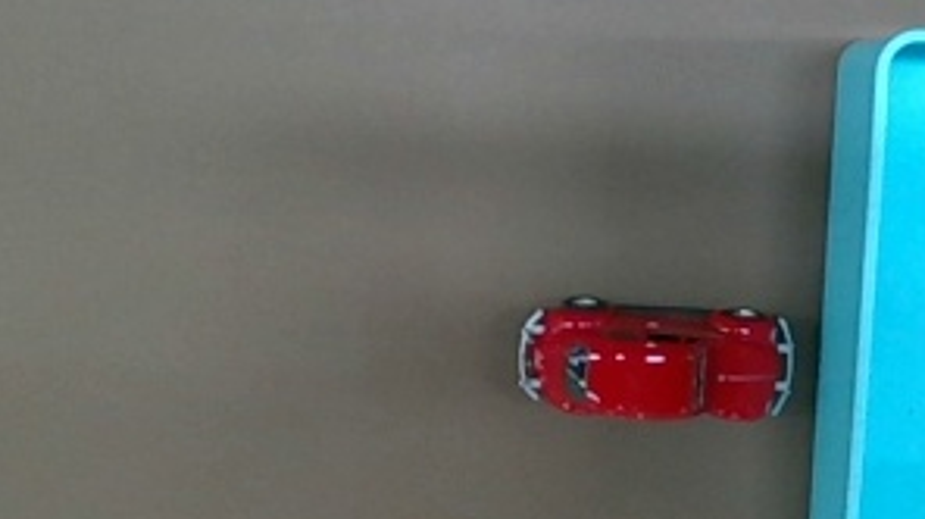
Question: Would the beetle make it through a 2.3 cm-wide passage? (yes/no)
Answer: no

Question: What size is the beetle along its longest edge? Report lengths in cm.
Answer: approx. 11.5 cm

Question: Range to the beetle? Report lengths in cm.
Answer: approx. 48.4 cm

